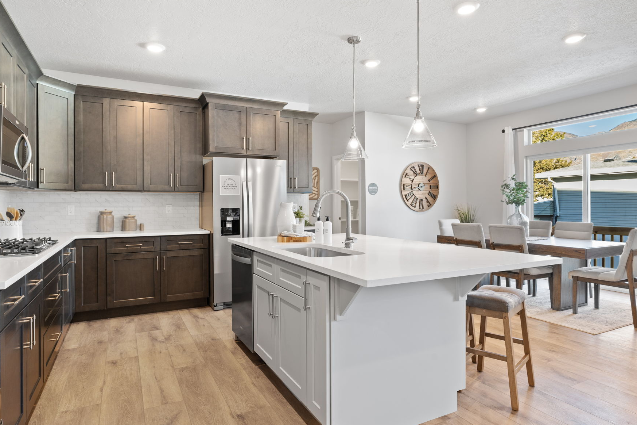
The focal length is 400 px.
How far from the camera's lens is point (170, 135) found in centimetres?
449

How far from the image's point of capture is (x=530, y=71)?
168 inches

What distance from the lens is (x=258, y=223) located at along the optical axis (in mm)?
4605

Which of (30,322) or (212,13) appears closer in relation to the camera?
(30,322)

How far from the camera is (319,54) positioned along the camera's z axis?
12.3 ft

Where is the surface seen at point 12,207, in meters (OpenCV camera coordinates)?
(-2.86, -0.04, 3.72)

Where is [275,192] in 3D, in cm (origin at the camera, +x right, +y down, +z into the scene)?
(-51, -23, 469)

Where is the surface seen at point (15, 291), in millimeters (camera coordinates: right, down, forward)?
(-1319, 344, 1743)

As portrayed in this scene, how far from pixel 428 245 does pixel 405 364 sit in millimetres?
994

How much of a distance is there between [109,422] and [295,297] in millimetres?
1165

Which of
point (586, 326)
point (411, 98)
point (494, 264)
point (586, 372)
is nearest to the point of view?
point (494, 264)

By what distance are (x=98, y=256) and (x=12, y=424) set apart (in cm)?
245

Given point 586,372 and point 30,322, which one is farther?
point 586,372

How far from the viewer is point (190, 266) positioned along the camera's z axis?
440cm

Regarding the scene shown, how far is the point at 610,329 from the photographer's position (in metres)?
3.48

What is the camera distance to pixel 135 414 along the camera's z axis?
86.3 inches

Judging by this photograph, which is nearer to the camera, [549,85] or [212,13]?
[212,13]

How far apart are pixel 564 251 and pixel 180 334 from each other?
12.0 ft

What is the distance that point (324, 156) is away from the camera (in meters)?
7.03

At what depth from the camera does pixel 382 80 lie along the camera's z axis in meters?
4.58

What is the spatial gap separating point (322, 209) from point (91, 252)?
3.78 meters

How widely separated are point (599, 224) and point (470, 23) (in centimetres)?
381

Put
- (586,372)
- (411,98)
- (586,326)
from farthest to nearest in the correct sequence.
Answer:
1. (411,98)
2. (586,326)
3. (586,372)
